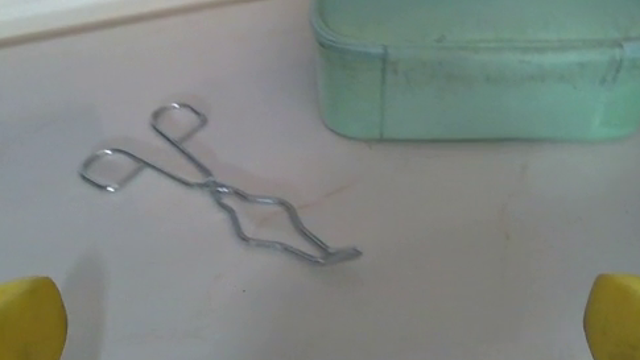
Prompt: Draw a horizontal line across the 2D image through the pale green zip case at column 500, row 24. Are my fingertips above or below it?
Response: Below.

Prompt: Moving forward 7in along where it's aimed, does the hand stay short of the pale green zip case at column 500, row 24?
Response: Yes.

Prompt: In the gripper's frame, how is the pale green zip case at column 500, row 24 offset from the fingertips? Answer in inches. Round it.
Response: Right: 5in / down: 1in / forward: 11in.

